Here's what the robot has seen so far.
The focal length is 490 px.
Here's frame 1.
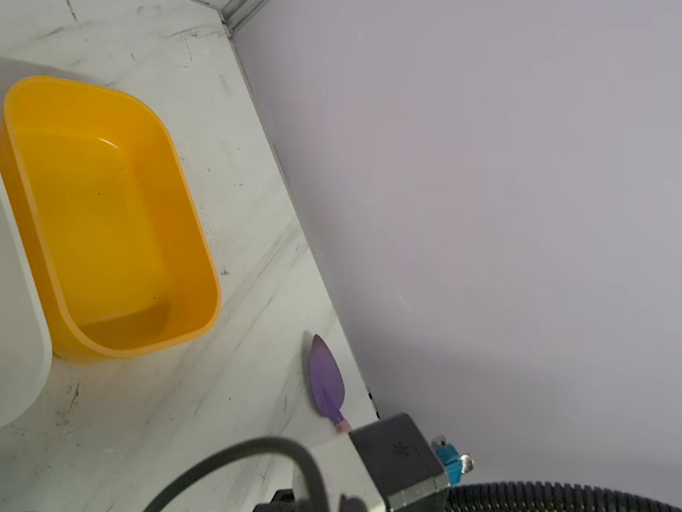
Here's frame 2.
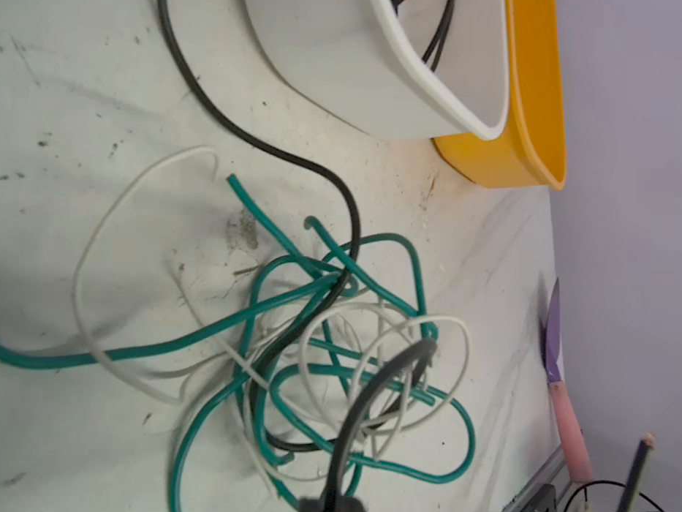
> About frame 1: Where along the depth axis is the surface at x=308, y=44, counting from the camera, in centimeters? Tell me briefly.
Roughly 80.5 cm from the viewpoint.
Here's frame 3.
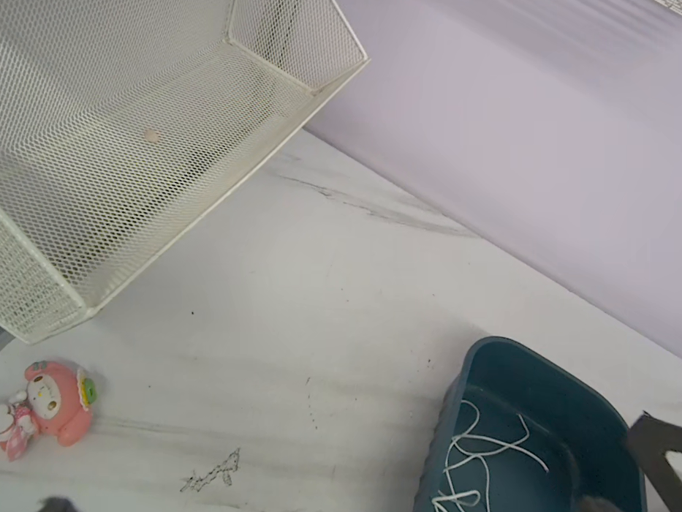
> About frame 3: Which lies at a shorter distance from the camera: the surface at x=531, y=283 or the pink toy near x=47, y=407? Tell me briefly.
The pink toy near x=47, y=407 sits closer.
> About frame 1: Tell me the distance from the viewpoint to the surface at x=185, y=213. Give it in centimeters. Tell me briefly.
About 51.3 cm from the camera.
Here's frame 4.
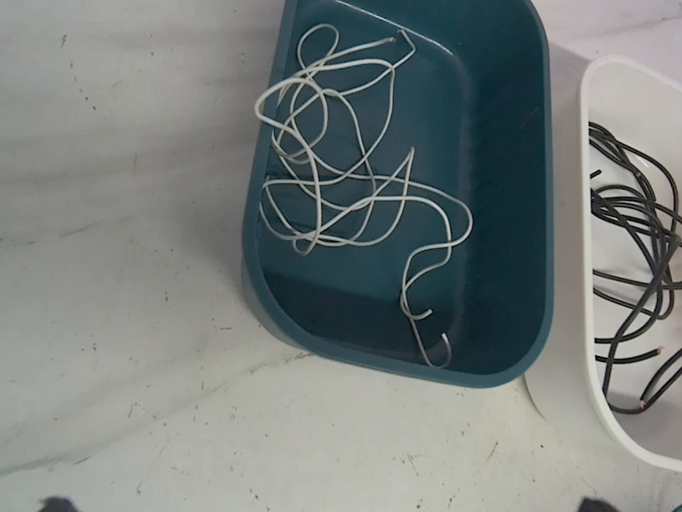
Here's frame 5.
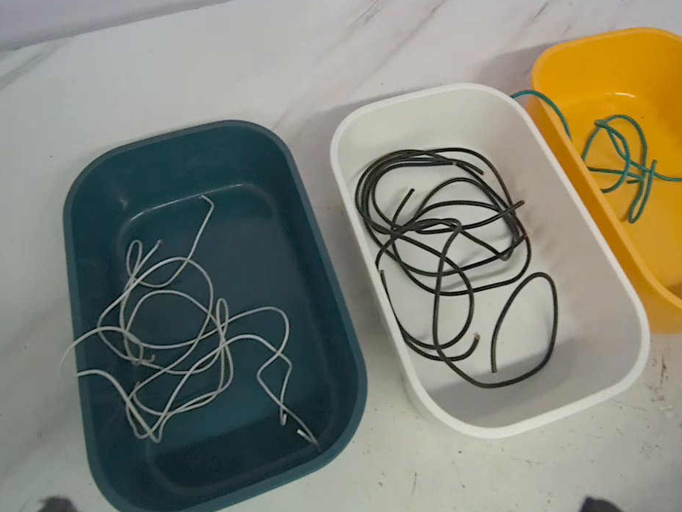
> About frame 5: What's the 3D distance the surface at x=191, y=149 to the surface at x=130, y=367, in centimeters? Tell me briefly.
Roughly 15.8 cm in a straight line.
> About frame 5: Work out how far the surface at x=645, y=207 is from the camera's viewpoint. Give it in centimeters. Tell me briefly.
That's 43.2 cm.
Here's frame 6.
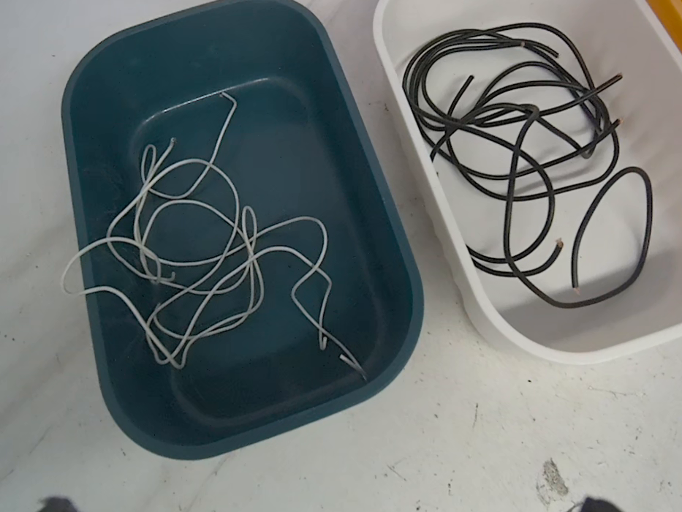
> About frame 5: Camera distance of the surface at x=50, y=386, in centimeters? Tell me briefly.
Close to 35.1 cm.
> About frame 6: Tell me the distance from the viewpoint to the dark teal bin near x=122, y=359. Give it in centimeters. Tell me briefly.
Around 25.4 cm.
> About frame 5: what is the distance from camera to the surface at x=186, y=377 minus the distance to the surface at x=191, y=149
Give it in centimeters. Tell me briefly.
Estimated -5.8 cm.
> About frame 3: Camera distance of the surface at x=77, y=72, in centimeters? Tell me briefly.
30.9 cm from the camera.
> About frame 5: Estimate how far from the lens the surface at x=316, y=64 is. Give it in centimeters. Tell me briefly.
49.0 cm or so.
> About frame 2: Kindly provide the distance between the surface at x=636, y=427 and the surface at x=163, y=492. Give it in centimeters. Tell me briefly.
71.0 cm or so.
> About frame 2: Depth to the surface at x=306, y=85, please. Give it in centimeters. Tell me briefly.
I'd estimate 20.9 cm.
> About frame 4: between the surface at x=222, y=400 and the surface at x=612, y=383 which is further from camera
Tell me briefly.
The surface at x=612, y=383 is further.
